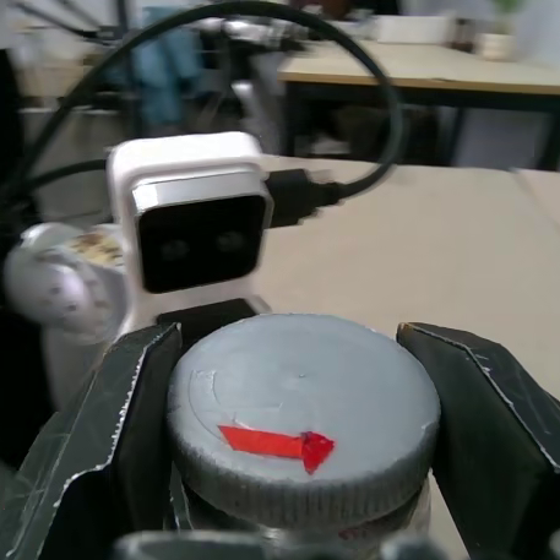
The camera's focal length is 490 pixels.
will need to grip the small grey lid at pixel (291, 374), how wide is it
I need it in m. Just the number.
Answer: 0.043
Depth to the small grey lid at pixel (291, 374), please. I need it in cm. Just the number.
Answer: 8.4
